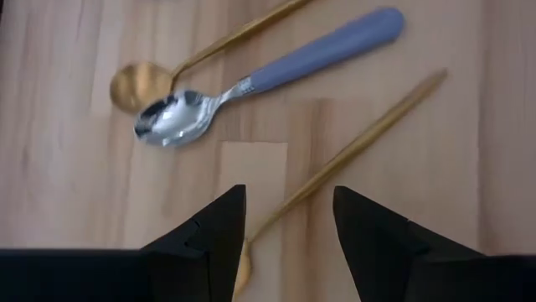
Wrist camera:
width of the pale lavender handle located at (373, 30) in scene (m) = 0.016
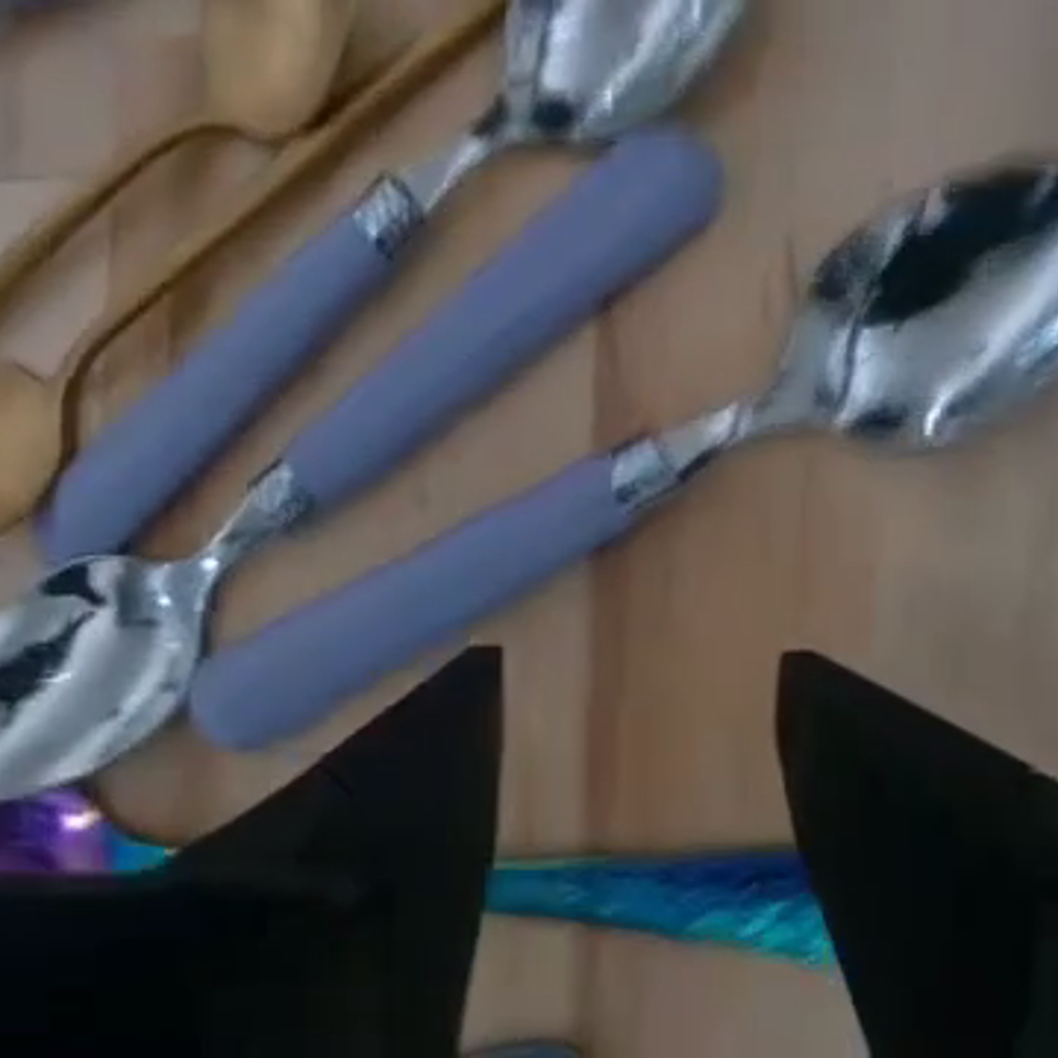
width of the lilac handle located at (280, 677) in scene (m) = 0.016
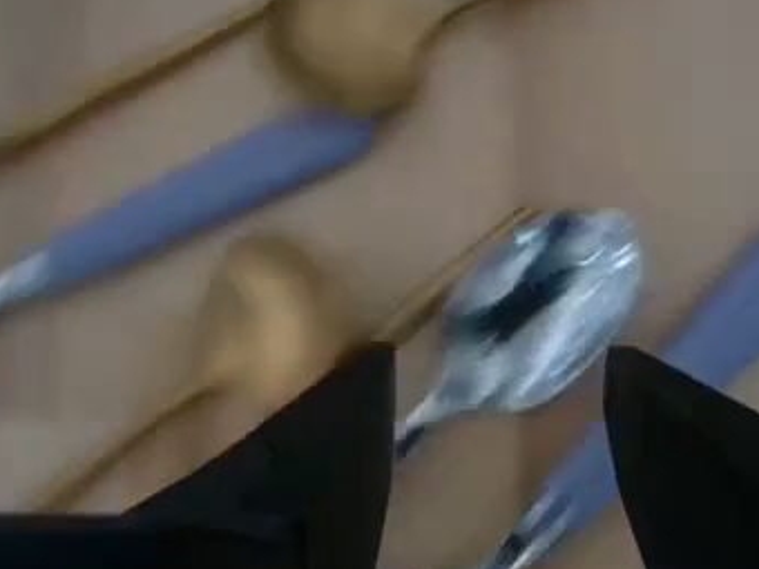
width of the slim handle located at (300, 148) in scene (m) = 0.016
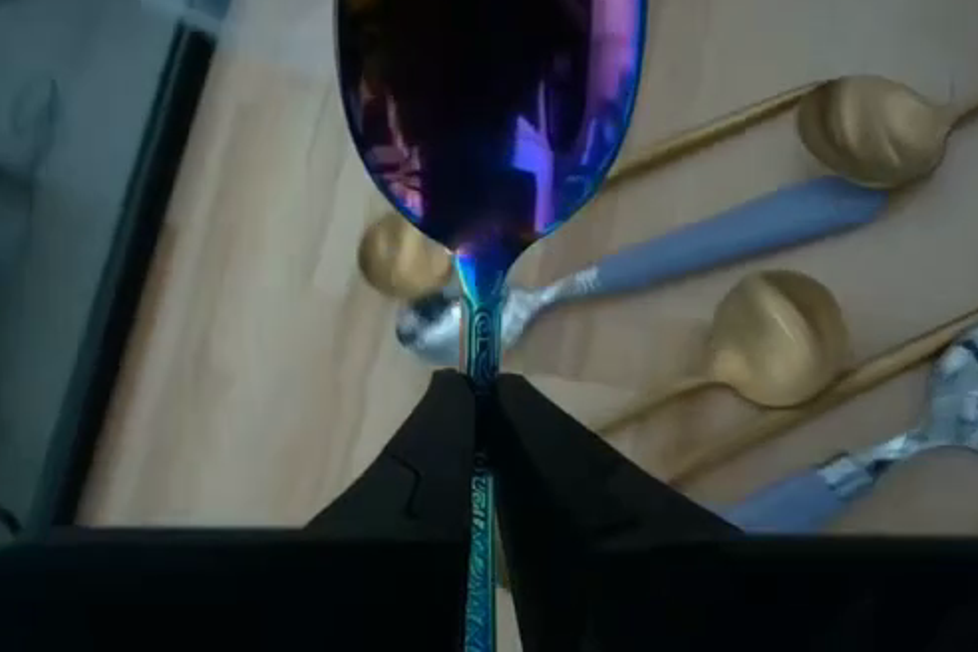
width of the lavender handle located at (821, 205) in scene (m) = 0.016
